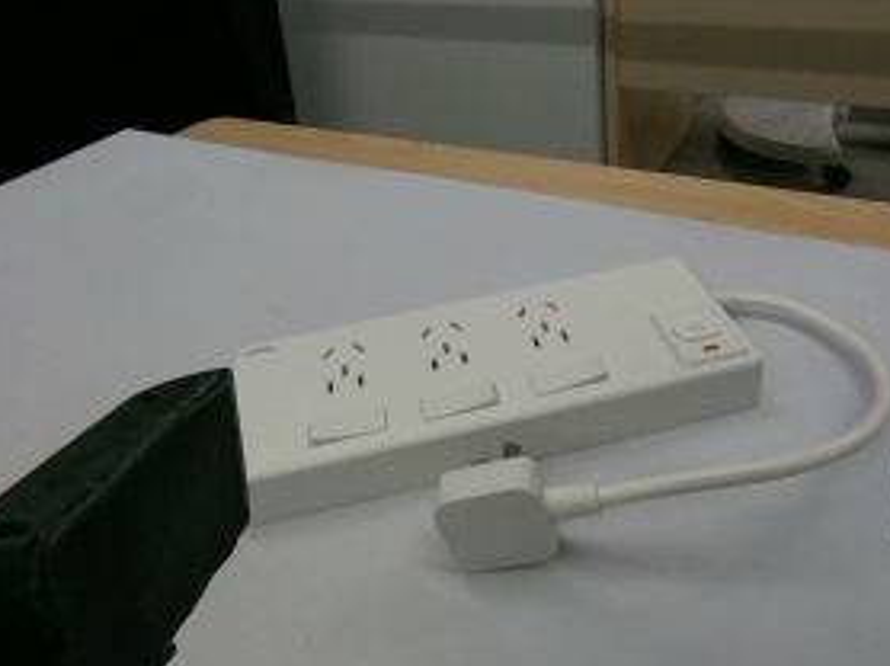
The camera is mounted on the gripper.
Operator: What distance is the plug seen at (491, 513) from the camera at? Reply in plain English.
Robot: The depth is 22.2cm.
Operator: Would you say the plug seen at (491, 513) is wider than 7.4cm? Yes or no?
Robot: no
